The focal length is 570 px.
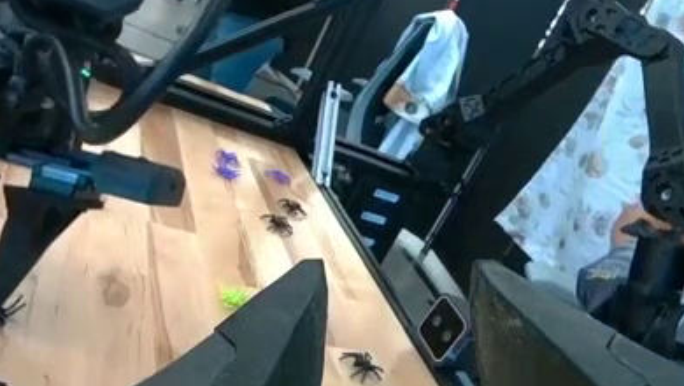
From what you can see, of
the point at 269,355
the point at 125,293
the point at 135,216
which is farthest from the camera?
the point at 135,216

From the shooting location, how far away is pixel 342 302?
505 mm

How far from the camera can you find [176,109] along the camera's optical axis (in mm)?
743

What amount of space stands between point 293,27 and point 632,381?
68.7 centimetres

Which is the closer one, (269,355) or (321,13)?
(269,355)

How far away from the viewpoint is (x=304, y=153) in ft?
2.70

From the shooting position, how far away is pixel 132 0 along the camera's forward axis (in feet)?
0.81

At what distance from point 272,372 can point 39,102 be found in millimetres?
253

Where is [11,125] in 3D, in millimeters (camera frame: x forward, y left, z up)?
(265, 153, 31)

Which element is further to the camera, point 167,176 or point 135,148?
point 135,148

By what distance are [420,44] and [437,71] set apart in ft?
0.46

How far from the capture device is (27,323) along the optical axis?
0.32 metres

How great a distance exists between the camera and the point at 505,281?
0.09m

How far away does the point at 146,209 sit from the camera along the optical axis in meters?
0.49

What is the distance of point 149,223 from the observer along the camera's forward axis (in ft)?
1.54

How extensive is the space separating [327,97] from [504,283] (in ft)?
2.37

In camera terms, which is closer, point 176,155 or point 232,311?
point 232,311

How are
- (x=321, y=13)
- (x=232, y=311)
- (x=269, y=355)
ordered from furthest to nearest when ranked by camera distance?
(x=321, y=13), (x=232, y=311), (x=269, y=355)

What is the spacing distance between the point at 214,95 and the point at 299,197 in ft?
0.77

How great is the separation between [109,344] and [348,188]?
0.60m

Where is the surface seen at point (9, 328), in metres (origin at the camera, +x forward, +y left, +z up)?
(0.311, 0.181, -0.074)

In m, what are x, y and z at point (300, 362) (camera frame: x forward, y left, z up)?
(0.077, 0.006, -0.023)

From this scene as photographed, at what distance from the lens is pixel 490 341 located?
92mm
